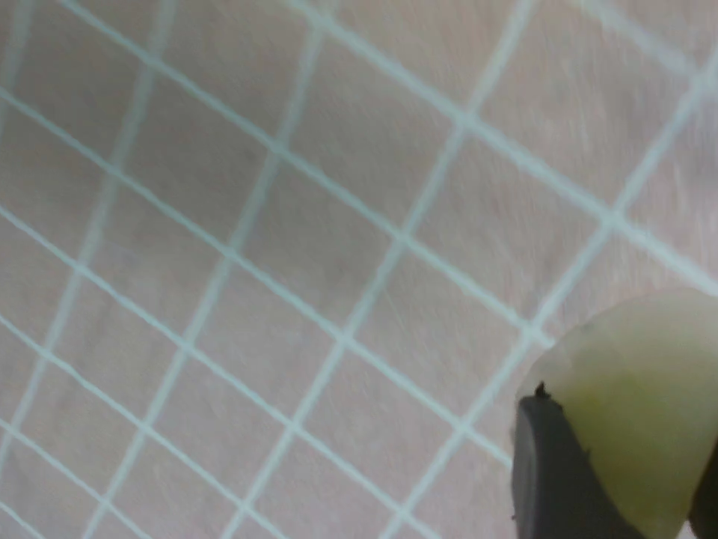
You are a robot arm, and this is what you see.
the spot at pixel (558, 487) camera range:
85 mm.
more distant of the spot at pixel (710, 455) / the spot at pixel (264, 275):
The spot at pixel (264, 275).
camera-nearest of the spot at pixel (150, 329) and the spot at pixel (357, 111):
The spot at pixel (357, 111).
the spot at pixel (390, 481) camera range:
240 mm.
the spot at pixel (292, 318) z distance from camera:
236 mm.
